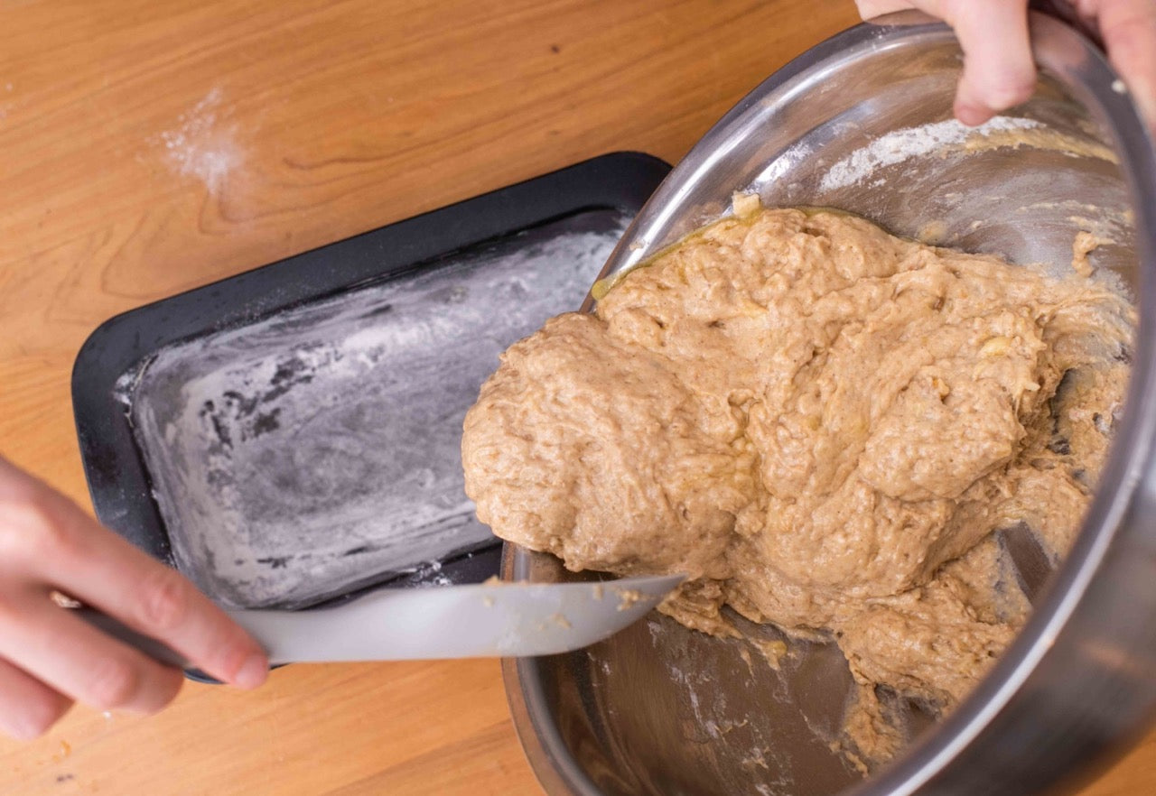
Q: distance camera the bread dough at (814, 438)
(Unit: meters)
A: 0.439 meters
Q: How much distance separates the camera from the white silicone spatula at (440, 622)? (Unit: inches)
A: 15.2 inches
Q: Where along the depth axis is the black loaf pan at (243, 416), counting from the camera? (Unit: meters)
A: 0.571 meters
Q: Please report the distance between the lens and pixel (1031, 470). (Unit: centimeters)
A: 45.7 centimeters
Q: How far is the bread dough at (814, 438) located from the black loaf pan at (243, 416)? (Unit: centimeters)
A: 27.4 centimeters
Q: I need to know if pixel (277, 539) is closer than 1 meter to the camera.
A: yep
